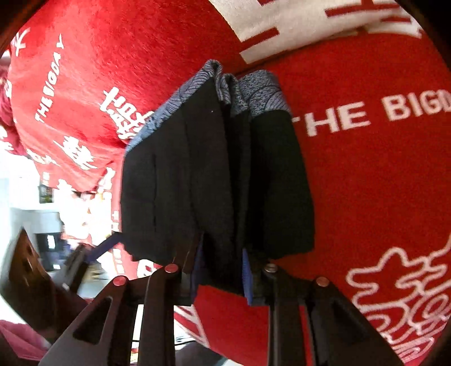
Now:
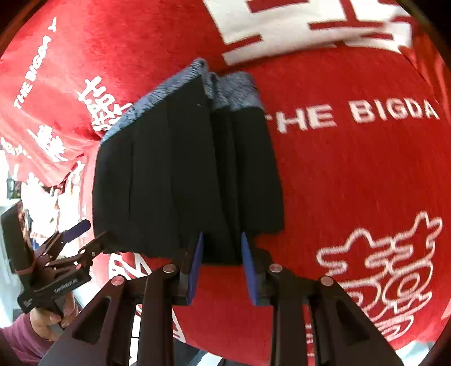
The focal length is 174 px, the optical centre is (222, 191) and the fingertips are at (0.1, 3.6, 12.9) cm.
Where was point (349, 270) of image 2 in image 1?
[379, 292]
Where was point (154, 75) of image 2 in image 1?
[172, 81]
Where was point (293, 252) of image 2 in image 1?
[323, 271]
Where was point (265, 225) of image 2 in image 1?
[292, 241]
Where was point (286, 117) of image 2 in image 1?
[315, 119]
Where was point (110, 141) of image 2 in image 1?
[133, 151]
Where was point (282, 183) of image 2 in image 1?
[312, 195]
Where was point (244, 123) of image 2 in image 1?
[267, 129]
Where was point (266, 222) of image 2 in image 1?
[293, 239]
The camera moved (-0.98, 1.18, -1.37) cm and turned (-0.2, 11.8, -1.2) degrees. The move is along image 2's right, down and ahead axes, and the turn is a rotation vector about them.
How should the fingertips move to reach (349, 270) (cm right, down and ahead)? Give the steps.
Same point in image 1: (379, 292)
Lens distortion: too large to triangulate
Depth by eye ≈ 11.9 cm
Right of the camera ≈ 12.2 cm
Down from the camera ≈ 7.7 cm
Offset = (right, down, depth) − fingertips = (12.2, 7.7, 11.9) − (0.1, 3.6, 12.9) = (12.1, 4.1, -1.0) cm
Between the fingers? no
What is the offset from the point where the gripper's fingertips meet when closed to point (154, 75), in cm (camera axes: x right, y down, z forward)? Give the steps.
Same point in image 1: (172, 81)
Lens distortion: too large to triangulate
Depth by eye ≈ 20.4 cm
Right of the camera ≈ -10.2 cm
Down from the camera ≈ -17.5 cm
Offset = (right, down, depth) − fingertips = (-10.2, -17.5, 20.4) − (0.1, 3.6, 12.9) = (-10.3, -21.1, 7.5) cm
Between the fingers? no
